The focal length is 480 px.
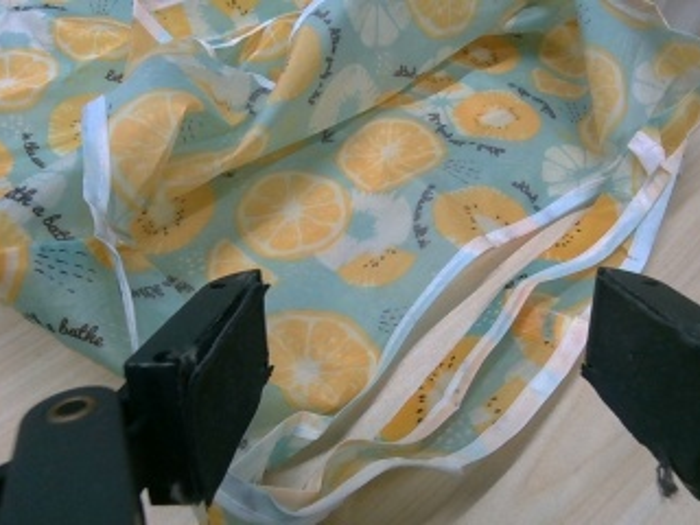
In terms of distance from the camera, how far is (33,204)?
6.00 inches

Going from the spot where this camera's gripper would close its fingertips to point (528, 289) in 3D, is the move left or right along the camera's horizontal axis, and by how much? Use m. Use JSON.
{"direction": "right", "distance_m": 0.045}

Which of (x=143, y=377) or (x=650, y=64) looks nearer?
(x=143, y=377)

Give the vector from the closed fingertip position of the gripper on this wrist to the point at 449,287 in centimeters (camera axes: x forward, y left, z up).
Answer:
(6.1, -1.7, -0.2)

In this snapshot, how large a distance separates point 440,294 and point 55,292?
12.4 centimetres

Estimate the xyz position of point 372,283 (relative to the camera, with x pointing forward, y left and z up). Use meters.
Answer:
(0.182, -0.009, -0.008)

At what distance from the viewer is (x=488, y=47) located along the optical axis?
27.4 centimetres

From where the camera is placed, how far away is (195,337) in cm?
7.3

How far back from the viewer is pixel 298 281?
18.8 cm

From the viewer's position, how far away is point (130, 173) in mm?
158

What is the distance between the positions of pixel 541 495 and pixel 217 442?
0.106 m

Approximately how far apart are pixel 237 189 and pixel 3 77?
139mm

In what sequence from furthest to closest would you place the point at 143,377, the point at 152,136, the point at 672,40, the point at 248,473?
the point at 672,40 → the point at 152,136 → the point at 248,473 → the point at 143,377

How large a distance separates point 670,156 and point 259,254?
6.66 inches

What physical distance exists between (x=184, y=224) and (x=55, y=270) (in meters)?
0.063

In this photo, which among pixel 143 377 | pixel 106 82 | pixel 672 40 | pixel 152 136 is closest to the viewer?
pixel 143 377

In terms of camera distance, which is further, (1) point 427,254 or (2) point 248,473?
(1) point 427,254

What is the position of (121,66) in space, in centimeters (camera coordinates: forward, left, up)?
(24.8, 11.4, 9.8)

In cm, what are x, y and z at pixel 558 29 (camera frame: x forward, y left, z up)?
(25.9, -11.9, 13.2)

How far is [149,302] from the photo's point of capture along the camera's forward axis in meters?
0.158

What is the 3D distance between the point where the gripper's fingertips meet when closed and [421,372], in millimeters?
56

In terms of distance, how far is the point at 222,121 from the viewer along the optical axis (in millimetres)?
194

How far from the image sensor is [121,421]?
6.3cm

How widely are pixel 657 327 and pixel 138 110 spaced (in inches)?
6.58

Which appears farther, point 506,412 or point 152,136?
point 152,136

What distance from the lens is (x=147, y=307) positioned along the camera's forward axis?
0.157m

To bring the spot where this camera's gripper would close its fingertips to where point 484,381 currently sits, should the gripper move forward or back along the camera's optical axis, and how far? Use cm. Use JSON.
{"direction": "forward", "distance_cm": 3.9}
